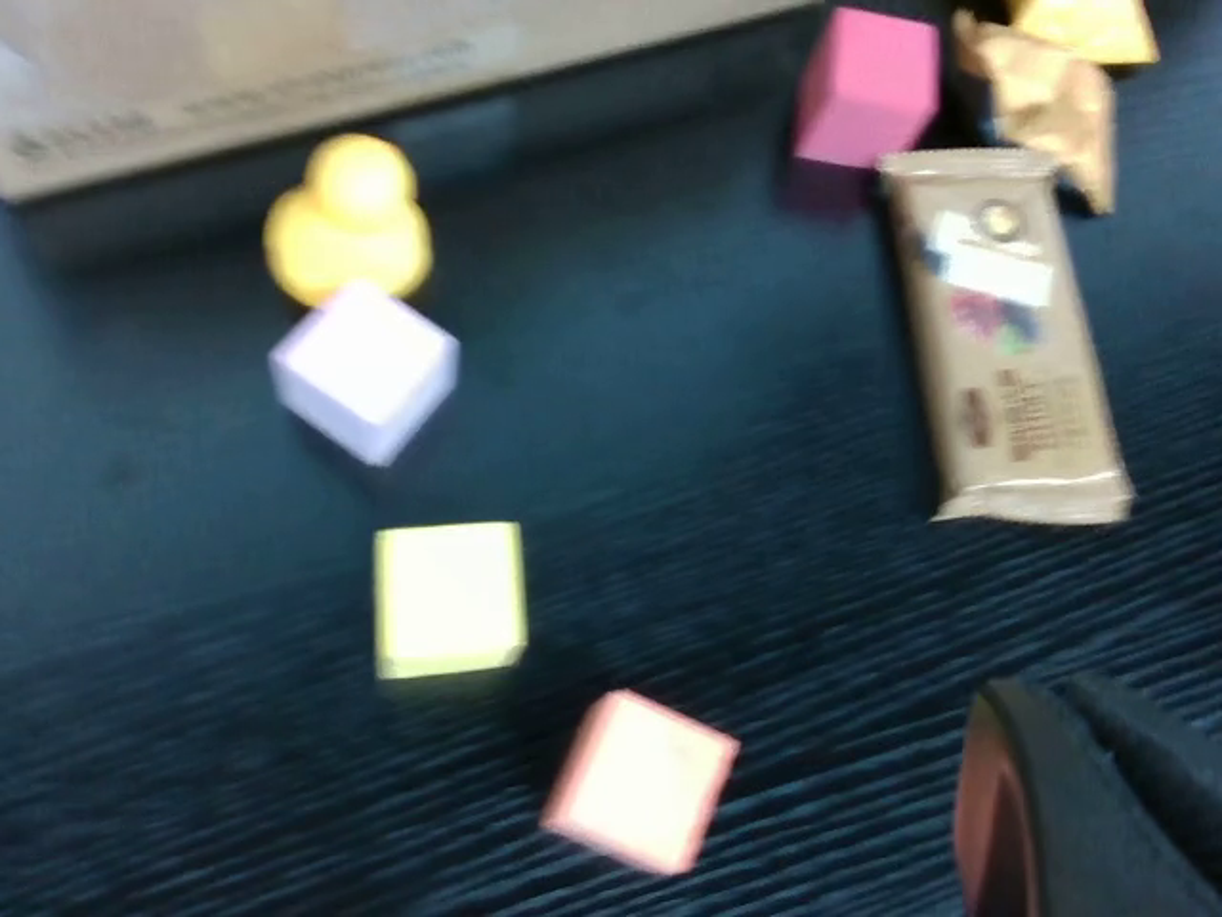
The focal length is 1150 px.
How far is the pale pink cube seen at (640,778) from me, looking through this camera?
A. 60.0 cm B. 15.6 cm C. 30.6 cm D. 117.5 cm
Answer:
C
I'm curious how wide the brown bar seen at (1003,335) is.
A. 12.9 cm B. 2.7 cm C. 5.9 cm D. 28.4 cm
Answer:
C
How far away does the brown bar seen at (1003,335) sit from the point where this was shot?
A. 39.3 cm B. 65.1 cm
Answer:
A
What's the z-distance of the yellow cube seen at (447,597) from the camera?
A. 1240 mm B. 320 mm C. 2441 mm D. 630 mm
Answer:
B
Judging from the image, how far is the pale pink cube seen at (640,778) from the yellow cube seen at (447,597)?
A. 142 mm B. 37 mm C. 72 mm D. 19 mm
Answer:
C
